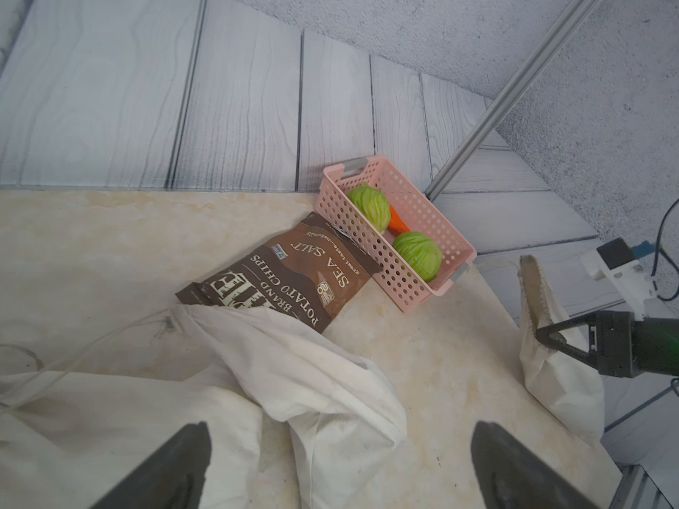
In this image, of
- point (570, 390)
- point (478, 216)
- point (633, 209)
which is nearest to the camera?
point (570, 390)

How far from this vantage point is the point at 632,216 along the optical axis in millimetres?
584

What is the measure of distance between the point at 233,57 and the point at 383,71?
324 millimetres

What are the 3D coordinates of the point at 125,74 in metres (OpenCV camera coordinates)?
(-0.279, -0.218, 0.375)

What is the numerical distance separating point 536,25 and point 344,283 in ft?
2.474

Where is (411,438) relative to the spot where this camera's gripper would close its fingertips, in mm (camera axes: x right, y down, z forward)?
(101, 182, 290)

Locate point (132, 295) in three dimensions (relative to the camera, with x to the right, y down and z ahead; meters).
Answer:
(-0.247, 0.047, 0.330)

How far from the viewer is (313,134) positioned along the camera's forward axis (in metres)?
0.552

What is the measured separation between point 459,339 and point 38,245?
632mm

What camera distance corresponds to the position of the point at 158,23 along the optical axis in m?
0.412

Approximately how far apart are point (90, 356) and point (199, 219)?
21.9cm

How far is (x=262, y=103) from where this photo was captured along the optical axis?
488mm

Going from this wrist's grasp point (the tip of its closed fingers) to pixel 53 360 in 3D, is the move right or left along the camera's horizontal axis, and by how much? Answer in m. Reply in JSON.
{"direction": "left", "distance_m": 0.277}

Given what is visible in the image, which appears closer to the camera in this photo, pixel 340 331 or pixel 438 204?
pixel 340 331

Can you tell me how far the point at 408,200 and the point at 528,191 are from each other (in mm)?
316

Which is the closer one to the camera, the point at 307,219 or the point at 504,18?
the point at 307,219

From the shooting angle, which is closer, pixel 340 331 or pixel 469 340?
pixel 340 331

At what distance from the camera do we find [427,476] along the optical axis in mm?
362

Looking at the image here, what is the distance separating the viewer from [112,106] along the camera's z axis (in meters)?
0.366

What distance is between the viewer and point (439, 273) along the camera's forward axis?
0.540 meters

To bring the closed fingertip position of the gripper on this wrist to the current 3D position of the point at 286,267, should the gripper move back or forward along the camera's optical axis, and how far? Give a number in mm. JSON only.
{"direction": "forward", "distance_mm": 316}

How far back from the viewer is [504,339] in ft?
1.979

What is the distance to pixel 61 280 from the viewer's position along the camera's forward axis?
30.6 centimetres

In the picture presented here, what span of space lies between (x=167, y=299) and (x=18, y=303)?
131 mm

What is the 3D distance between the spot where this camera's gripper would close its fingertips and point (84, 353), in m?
0.320

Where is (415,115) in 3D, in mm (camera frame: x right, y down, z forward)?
(183, -309, 704)

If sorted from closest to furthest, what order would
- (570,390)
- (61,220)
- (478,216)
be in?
(61,220)
(570,390)
(478,216)
